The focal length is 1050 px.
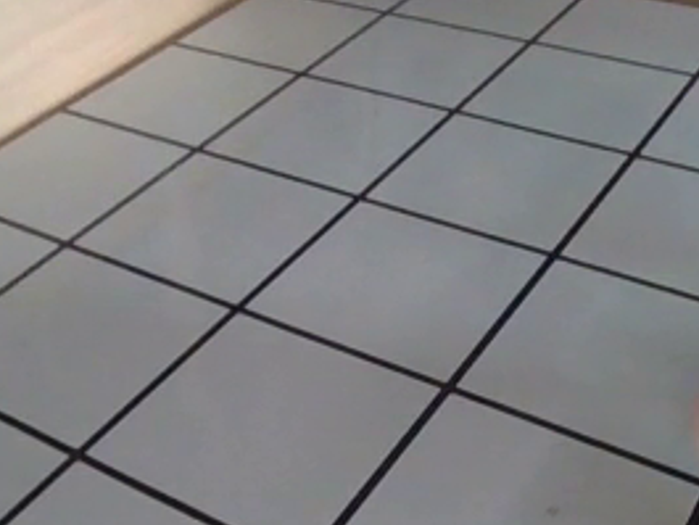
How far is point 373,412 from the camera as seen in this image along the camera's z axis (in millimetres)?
389

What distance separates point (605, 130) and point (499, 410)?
8.82 inches

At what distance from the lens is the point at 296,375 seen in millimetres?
407

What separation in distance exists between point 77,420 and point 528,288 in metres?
0.195

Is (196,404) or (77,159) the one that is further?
(77,159)

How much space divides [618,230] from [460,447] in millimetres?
159

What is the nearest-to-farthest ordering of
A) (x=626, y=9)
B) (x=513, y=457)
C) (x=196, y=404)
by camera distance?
1. (x=513, y=457)
2. (x=196, y=404)
3. (x=626, y=9)

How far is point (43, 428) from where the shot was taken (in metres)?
0.386

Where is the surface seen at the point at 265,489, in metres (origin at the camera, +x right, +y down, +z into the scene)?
(-0.029, 0.079, 0.358)

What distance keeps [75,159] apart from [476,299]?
0.236 metres

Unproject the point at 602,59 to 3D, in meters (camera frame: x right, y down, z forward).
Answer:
(0.147, -0.117, 0.627)

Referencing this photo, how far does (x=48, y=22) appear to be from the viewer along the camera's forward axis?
0.585m

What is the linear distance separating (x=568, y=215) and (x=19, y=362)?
0.839 feet

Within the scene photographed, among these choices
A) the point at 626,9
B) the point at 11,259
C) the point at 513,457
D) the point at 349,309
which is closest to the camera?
the point at 513,457

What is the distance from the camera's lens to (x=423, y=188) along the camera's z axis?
516mm

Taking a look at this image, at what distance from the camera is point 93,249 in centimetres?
48.4

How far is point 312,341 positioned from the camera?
1.390ft

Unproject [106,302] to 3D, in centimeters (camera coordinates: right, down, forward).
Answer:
(-10.5, 1.7, 44.9)

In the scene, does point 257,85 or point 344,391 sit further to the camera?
point 257,85

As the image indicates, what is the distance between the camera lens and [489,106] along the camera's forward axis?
583 mm

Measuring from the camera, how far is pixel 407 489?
357 millimetres

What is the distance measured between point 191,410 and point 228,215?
13.6 centimetres

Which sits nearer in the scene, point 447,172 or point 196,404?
point 196,404
